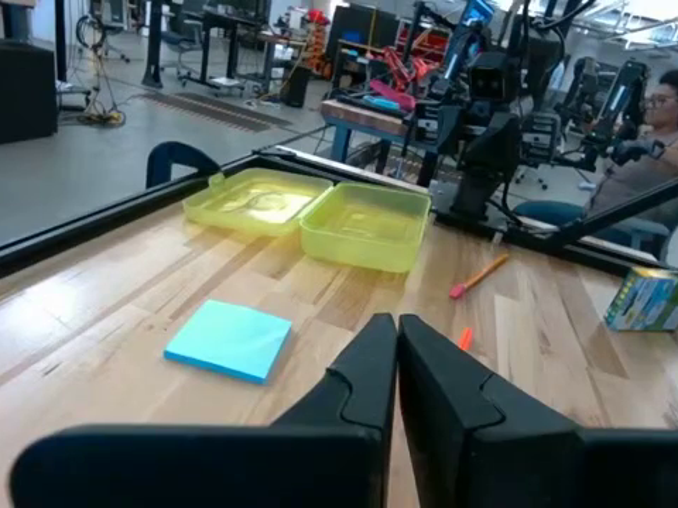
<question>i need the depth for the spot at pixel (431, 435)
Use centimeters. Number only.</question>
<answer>7.5</answer>
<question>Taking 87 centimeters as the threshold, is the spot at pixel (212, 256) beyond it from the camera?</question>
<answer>no</answer>
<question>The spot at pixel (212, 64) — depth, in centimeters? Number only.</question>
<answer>560.1</answer>
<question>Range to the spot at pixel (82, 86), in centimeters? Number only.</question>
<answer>412.9</answer>
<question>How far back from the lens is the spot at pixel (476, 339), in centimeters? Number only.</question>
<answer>44.0</answer>
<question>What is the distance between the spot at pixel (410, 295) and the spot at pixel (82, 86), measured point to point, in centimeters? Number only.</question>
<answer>458.1</answer>
